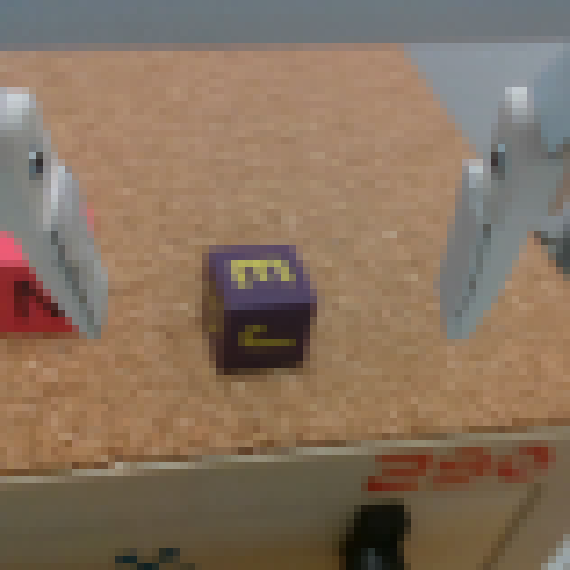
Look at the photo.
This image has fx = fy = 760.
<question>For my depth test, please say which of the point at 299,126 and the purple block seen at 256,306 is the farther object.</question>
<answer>I think the point at 299,126.</answer>
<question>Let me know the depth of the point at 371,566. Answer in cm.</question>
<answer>About 30.5cm.</answer>
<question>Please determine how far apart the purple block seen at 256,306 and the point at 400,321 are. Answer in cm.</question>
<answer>Around 8.3cm.</answer>
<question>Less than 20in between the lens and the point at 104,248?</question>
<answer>Yes</answer>
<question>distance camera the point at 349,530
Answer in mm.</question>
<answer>That's 317mm.</answer>
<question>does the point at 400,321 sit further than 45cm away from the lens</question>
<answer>No</answer>
